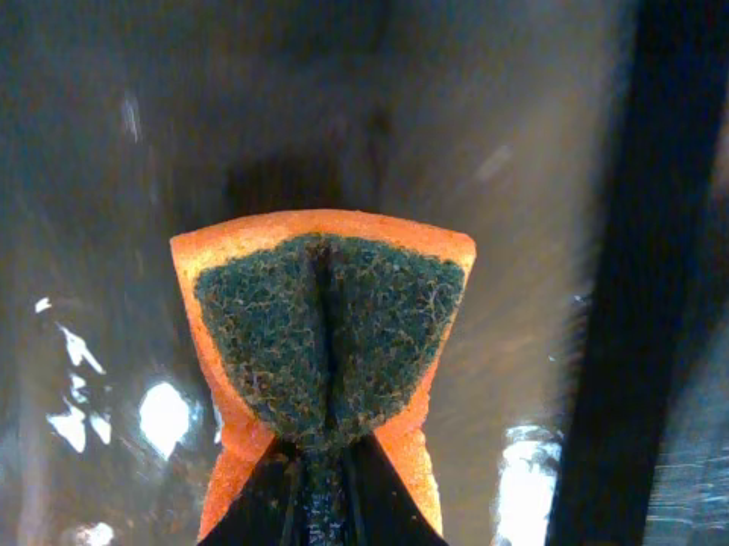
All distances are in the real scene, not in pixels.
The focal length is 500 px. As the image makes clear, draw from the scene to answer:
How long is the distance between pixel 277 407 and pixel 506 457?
0.349 feet

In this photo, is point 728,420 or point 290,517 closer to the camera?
point 290,517

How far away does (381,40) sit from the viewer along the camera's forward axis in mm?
141

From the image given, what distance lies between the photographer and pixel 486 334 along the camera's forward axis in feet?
0.52

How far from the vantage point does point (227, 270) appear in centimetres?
8.9

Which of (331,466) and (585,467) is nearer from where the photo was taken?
(331,466)

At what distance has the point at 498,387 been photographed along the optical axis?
16.0 centimetres

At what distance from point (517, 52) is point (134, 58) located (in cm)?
10.8

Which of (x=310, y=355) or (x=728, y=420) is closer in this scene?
(x=310, y=355)

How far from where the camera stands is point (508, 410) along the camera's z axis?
16.1 centimetres

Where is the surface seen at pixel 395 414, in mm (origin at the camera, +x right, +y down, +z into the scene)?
(5, 25, 89)

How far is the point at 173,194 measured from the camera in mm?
135

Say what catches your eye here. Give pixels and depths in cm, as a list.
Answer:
- sponge (327,342): 8.9 cm

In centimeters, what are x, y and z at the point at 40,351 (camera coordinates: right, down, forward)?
(-9.3, 2.2, 13.3)

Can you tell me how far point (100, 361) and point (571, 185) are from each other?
0.15 metres

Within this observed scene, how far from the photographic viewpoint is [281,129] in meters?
0.14

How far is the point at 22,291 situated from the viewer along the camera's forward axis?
131mm

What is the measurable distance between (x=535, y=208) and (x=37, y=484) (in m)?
0.17
